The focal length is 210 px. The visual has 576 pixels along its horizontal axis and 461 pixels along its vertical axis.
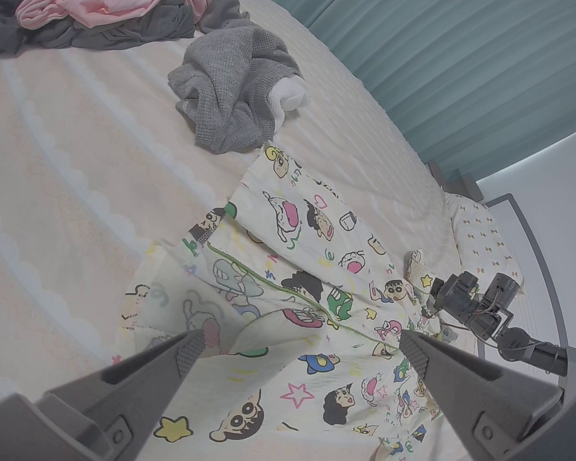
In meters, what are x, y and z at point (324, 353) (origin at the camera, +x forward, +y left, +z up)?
(0.186, -0.035, -0.123)

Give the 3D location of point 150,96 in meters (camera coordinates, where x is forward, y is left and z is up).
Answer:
(0.185, 0.158, 0.151)

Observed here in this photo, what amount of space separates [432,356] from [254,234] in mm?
157

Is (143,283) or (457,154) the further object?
(457,154)

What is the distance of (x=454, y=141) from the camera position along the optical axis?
1174 mm

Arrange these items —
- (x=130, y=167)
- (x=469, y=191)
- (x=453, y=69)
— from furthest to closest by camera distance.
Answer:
(x=469, y=191), (x=453, y=69), (x=130, y=167)

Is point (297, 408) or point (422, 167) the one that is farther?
point (422, 167)

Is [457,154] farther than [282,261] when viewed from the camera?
Yes

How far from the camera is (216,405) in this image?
0.336 ft

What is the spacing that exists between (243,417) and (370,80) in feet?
5.195

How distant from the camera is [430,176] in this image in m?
1.067

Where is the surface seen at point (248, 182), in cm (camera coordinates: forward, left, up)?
(19.5, 3.8, 4.6)

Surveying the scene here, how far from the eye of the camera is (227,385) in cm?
10.9

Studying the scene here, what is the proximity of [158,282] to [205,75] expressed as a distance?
0.199m

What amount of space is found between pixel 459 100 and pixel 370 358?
1615mm

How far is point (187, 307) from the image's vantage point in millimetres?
143

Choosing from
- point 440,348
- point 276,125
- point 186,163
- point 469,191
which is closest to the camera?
point 440,348

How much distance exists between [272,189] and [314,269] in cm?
9.4

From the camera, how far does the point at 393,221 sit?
0.422 m

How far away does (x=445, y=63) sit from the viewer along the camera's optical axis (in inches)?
32.53

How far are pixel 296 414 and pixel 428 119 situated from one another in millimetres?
1672

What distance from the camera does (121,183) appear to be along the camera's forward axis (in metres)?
0.147

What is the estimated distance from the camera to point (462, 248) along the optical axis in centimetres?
83.0
